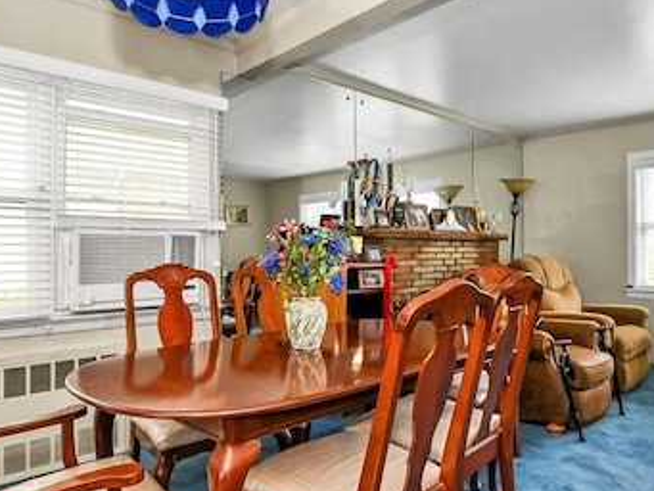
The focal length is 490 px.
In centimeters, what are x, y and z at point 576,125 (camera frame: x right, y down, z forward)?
(259, -124, 486)

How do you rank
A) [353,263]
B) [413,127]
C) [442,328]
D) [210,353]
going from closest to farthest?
[442,328] → [210,353] → [353,263] → [413,127]

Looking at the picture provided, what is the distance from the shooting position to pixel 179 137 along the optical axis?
10.2 ft

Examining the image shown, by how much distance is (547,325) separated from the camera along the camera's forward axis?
11.3 ft

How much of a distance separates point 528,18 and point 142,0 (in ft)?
7.04

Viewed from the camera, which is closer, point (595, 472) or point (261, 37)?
point (595, 472)

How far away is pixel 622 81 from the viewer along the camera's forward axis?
11.8 feet

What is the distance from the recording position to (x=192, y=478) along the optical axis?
2479 mm

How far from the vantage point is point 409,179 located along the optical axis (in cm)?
480

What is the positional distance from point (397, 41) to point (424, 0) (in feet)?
2.98

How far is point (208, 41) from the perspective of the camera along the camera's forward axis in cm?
315

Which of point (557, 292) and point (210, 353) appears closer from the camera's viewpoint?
point (210, 353)

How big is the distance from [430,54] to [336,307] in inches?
72.8

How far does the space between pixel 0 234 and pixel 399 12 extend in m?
2.20

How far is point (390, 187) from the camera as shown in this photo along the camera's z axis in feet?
13.0

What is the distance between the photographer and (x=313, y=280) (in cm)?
188

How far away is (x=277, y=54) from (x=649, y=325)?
13.9ft

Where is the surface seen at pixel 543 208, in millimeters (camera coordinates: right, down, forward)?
(2416, -414, 5241)

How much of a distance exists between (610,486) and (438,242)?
93.8 inches

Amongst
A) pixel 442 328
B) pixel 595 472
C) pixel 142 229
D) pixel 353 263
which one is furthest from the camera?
pixel 353 263

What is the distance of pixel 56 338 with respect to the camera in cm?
270

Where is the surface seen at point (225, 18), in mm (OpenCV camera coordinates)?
(-304, -704, 1567)

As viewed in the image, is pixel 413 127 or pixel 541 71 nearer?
pixel 541 71
